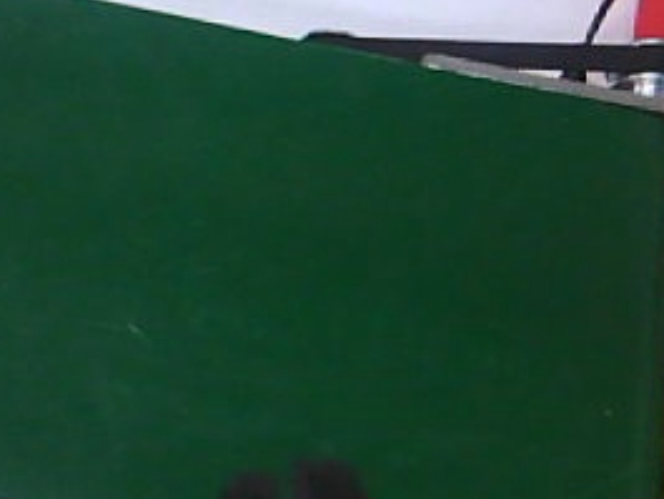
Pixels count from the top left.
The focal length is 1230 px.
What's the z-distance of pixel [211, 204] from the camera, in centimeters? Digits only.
32.7

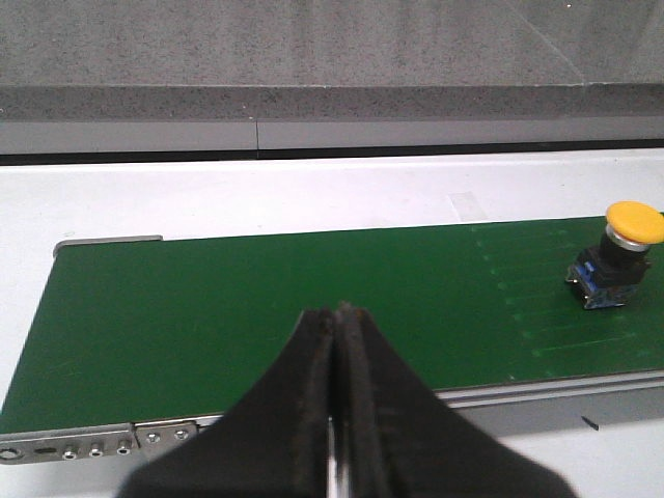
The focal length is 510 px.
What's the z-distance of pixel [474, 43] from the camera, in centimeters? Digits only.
65.2

